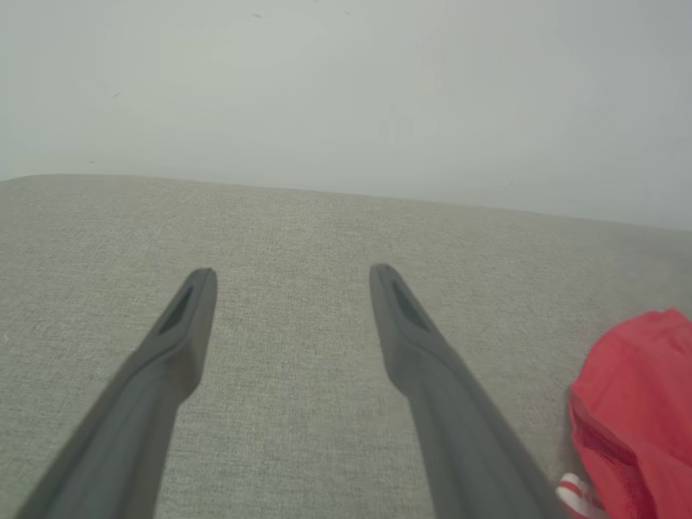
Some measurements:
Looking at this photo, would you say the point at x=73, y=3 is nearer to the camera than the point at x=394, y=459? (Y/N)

N

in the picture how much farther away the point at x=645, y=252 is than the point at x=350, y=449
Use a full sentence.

Compared with the point at x=350, y=449, the point at x=645, y=252 is farther from the lens by 214 millimetres.

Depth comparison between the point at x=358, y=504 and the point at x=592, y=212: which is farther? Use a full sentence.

In terms of distance to the camera, between the point at x=358, y=504 and the point at x=592, y=212 the larger belongs to the point at x=592, y=212.

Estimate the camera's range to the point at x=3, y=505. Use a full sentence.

The point at x=3, y=505 lies at roughly 150 millimetres from the camera.

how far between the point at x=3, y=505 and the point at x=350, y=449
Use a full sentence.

The actual distance between the point at x=3, y=505 and the point at x=350, y=449 is close to 157 millimetres.

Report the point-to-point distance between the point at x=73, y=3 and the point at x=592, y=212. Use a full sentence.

The actual distance between the point at x=73, y=3 and the point at x=592, y=212 is close to 844 millimetres.

